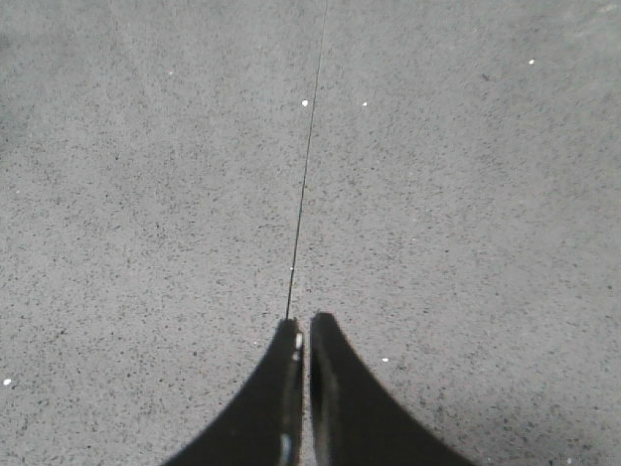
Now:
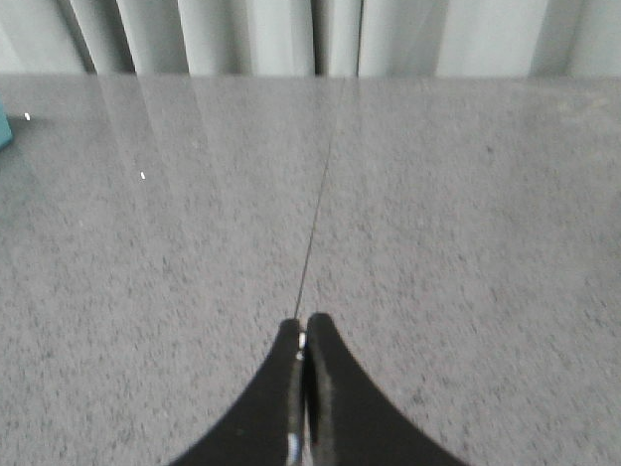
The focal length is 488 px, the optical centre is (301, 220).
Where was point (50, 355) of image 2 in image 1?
[63, 332]
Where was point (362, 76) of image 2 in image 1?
out of view
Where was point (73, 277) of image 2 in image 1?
[70, 246]
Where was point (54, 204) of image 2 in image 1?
[33, 155]
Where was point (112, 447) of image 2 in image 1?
[137, 420]
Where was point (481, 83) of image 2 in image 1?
out of view
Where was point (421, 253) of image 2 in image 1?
[409, 211]
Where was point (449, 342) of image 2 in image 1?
[432, 310]
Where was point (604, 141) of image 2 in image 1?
[603, 64]
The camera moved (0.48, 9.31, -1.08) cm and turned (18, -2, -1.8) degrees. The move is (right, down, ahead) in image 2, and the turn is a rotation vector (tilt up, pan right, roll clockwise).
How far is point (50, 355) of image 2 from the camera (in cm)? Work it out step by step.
Match in image 1: (63, 332)
Lens distortion: small
Corrected for the turn = (63, 332) rotated by (-18, 2, 1.8) degrees = (48, 500)
Shift in y = 500 - 355 = 145 px
Pixels from centre = 500 - 220 = 280 px
Depth = (focal length · move down - pixels from centre · move ahead) / shift = (488 · 9.31 - 280 · (-1.08)) / 145 = (4543.28 - (-302.4)) / 145 = 4845.68 / 145 = 33.4 cm
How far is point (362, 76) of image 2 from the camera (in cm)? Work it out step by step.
Match in image 1: out of view, so can't triangulate
Depth ≈ 66.8 cm
